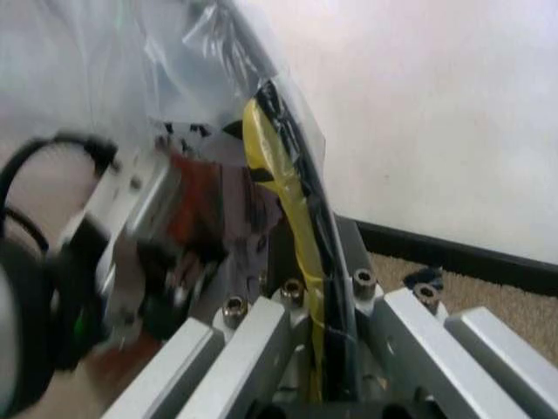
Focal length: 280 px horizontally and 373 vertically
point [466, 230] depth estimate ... 444 millimetres
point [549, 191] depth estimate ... 363 millimetres
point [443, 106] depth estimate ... 374 millimetres
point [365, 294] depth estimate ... 91 millimetres
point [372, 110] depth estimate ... 422 millimetres
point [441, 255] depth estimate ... 479 millimetres
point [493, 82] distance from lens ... 335 millimetres
